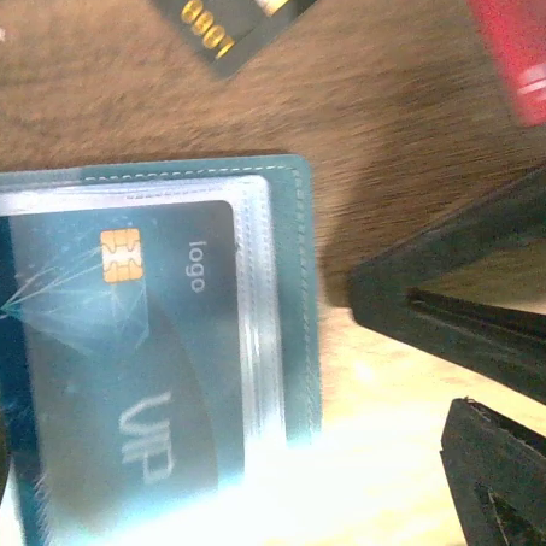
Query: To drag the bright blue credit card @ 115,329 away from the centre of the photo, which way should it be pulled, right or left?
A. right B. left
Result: B
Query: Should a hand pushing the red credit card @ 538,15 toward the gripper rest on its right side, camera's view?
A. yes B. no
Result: A
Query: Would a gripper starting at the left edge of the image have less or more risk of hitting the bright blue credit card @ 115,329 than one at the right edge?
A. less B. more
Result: B
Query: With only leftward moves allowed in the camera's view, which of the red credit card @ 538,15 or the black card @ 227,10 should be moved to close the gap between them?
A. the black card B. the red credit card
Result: B
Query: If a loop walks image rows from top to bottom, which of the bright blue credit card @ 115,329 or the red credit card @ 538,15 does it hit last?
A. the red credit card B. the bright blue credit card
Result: B
